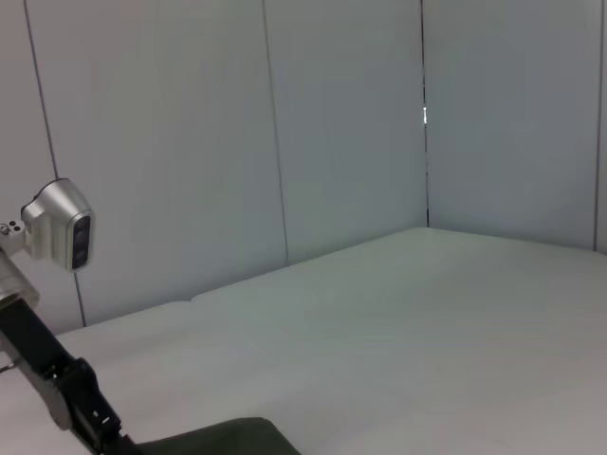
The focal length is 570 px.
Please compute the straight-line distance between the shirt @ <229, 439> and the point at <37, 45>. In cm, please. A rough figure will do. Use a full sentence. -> Measured point to point, the shirt @ <229, 439> and the point at <37, 45> are 59 cm apart.
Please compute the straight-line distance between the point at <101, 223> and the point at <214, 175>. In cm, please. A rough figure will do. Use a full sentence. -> Measured point to point, the point at <101, 223> and the point at <214, 175> are 21 cm apart.
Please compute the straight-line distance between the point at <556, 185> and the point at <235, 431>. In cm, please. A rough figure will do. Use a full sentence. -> Measured point to point, the point at <556, 185> and the point at <235, 431> are 78 cm apart.
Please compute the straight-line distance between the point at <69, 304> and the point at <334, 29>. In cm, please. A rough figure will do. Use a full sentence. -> Measured point to point, the point at <69, 304> and the point at <334, 29> are 68 cm apart.
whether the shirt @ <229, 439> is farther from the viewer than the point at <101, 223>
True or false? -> false
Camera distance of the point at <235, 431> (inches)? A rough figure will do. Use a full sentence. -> Looking through the camera, the point at <235, 431> is about 21 in away.
